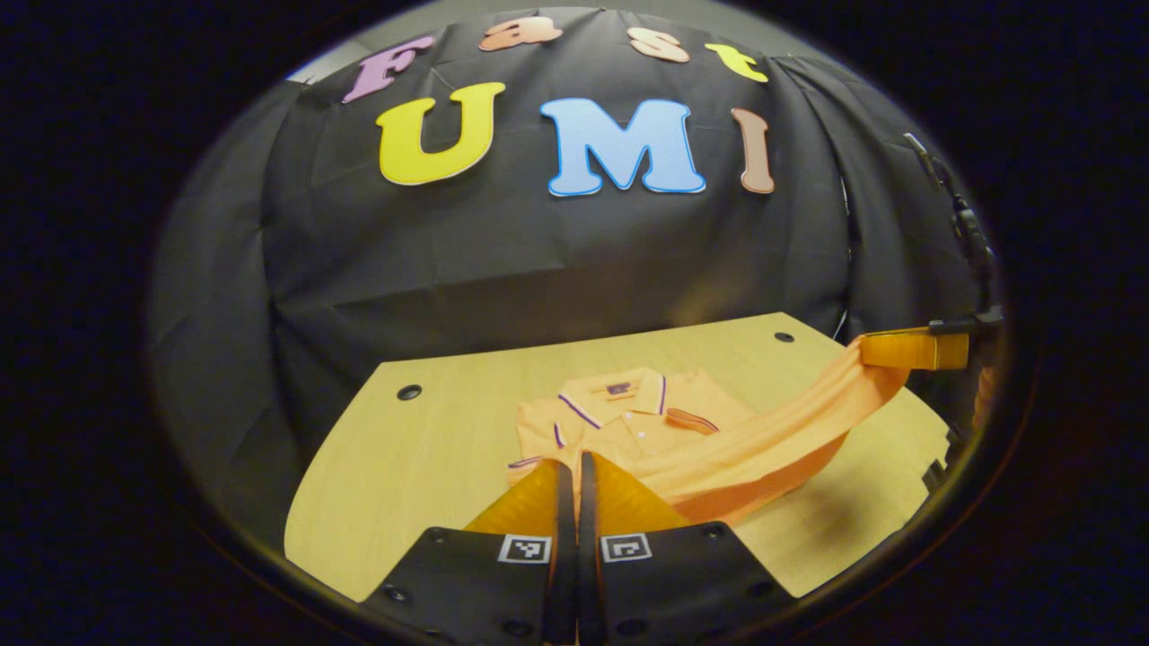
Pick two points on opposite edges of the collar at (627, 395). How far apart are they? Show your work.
Real span ≈ 15.3 cm
Opposite edges: (569, 406), (665, 389)
Apparent span = √((665 − 569)² + (406 − 389)²) = 97 px
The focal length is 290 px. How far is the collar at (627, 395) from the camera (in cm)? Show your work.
Distance = focal length × real span / apparent span = 290 × 15.3 / 97 = 45.7 cm
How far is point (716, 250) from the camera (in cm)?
58.8
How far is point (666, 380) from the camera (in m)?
0.45
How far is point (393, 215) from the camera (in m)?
0.50
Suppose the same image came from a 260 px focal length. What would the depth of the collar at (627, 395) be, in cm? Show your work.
Distance = focal length × real span / apparent span = 260 × 15.3 / 97 = 41.0 cm
